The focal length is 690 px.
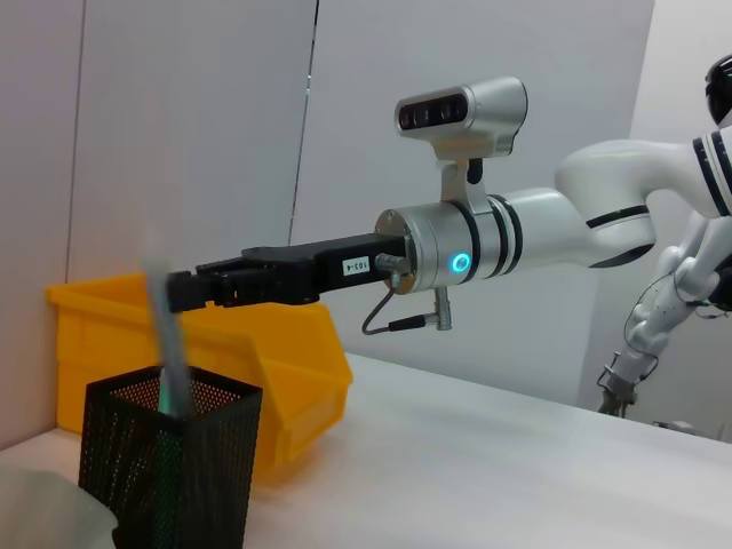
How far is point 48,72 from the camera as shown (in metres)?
0.512

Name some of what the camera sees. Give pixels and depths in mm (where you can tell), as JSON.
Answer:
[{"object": "holder", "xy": [173, 470], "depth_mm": 363}, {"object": "knife", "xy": [165, 332]}]

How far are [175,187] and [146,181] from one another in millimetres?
45

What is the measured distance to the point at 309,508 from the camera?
506 millimetres

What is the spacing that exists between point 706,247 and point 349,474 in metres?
1.566

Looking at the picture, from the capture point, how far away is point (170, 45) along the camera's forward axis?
25.08 inches

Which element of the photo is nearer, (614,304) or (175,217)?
(175,217)

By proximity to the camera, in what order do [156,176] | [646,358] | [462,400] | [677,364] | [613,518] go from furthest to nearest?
[677,364], [646,358], [462,400], [156,176], [613,518]

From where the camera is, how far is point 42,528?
1.220 feet

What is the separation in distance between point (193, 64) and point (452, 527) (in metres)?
0.477

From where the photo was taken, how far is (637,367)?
2022mm

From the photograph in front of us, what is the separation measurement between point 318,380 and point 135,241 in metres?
0.211

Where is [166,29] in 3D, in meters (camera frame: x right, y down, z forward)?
(-0.171, -0.222, 0.628)

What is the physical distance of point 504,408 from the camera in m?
0.777

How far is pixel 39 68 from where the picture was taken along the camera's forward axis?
1.653 feet

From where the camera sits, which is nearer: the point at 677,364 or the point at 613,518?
the point at 613,518

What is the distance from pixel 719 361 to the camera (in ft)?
7.774

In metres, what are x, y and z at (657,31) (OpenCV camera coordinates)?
(1.004, -0.826, 2.361)
